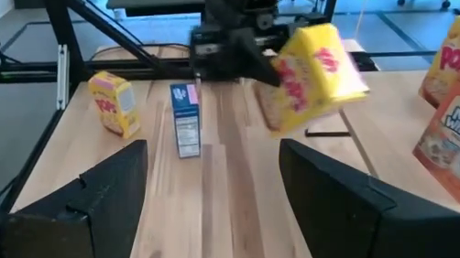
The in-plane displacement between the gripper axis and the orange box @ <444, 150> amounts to 0.257 m to the right and 0.102 m down.
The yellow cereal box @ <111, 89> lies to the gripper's left.
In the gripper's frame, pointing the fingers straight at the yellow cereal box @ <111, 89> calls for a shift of 0.149 m to the left and 0.113 m down.
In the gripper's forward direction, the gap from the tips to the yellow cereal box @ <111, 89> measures 0.407 m.
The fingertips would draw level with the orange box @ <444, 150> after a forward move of 0.175 m.
